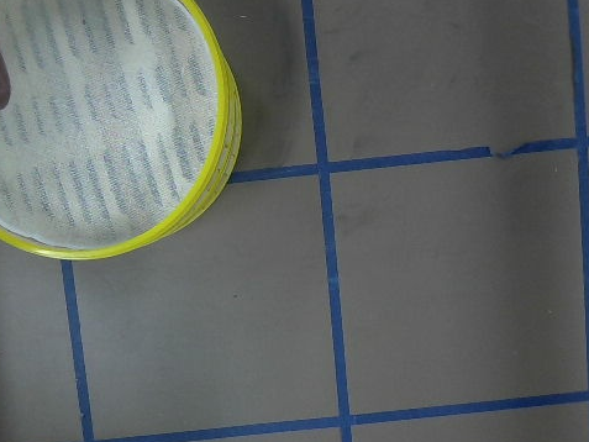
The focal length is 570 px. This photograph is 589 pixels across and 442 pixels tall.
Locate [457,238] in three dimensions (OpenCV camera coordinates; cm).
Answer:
(15.0, 1.7, 53.1)

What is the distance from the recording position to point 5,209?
428 millimetres

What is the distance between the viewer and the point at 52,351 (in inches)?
20.78

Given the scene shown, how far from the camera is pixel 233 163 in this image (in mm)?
510

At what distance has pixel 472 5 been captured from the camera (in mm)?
523

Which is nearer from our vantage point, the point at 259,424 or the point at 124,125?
the point at 124,125

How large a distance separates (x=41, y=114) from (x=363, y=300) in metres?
0.314

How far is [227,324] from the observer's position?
1.739ft

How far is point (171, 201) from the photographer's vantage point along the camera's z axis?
1.434 feet

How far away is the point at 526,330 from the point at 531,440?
10.7 centimetres

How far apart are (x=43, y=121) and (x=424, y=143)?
1.051 feet

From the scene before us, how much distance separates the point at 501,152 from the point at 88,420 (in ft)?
1.503

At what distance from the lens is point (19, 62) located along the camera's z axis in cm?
43.2

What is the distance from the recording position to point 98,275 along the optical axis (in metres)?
0.526

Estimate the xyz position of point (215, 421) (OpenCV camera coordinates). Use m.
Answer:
(-0.075, 0.190, 0.533)

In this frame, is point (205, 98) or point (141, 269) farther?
point (141, 269)

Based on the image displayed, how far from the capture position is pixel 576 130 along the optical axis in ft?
1.736

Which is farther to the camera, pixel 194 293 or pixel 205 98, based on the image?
pixel 194 293

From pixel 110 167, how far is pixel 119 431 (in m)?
0.260

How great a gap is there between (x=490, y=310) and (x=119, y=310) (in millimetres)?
346

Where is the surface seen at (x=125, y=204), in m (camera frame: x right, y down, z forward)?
(-0.129, -0.013, 0.438)
